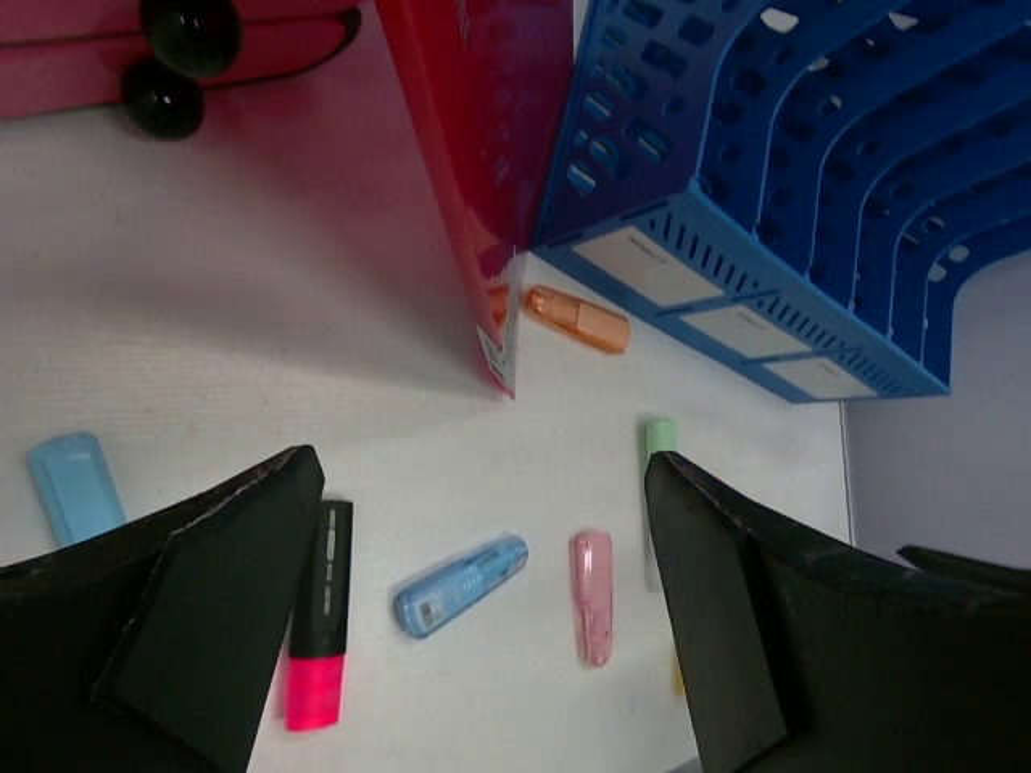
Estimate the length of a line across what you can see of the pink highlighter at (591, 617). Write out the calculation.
Real size ≈ 8.5 cm
Opposite edges: (591, 530), (591, 664)
Apparent size = 664 − 530 = 134 px
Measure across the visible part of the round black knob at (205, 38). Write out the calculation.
Real size ≈ 2.7 cm
Opposite edges: (149, 38), (240, 38)
Apparent size = 240 − 149 = 91 px
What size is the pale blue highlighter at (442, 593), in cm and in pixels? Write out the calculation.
Real size ≈ 8.6 cm
Opposite edges: (399, 623), (523, 540)
Apparent size = √((523 − 399)² + (623 − 540)²) = 149 px
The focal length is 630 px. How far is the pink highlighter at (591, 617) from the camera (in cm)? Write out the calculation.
Depth = focal length × real size / apparent size = 630 × 8.5 / 134 = 40.0 cm
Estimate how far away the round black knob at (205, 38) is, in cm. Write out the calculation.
Depth = focal length × real size / apparent size = 630 × 2.7 / 91 = 18.7 cm
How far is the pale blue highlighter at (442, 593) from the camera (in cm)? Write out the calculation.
Depth = focal length × real size / apparent size = 630 × 8.6 / 149 = 36.4 cm
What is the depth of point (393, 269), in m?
0.344
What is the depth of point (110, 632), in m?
0.072
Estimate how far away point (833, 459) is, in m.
0.607
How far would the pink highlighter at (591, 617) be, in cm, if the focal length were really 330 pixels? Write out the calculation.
Depth = focal length × real size / apparent size = 330 × 8.5 / 134 = 20.9 cm
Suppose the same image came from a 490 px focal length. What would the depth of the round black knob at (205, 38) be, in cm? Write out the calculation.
Depth = focal length × real size / apparent size = 490 × 2.7 / 91 = 14.5 cm
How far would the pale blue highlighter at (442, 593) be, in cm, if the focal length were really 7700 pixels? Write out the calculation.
Depth = focal length × real size / apparent size = 7700 × 8.6 / 149 = 444.4 cm
